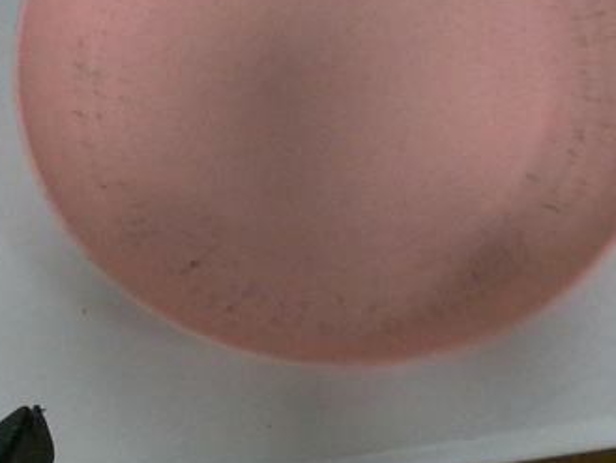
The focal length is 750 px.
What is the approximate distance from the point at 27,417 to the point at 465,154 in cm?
20.6

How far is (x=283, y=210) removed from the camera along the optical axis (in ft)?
0.865

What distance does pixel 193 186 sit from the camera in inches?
10.45

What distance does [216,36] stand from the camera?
28.4cm

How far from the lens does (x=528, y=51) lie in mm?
280

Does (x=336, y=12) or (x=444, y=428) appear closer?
(x=444, y=428)

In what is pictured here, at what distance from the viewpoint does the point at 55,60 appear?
260mm

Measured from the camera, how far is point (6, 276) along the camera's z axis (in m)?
0.259

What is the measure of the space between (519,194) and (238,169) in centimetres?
9.9

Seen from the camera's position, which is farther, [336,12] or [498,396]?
[336,12]

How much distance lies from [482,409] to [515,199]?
0.073m

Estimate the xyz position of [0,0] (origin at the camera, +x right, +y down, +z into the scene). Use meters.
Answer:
(-0.122, -0.091, 0.292)

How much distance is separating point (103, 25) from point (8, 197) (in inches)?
2.88

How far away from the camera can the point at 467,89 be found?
0.276m

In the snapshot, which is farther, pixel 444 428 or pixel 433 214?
pixel 433 214

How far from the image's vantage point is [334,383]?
0.812ft

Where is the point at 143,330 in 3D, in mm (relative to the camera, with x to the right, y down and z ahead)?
(-57, 34, 253)
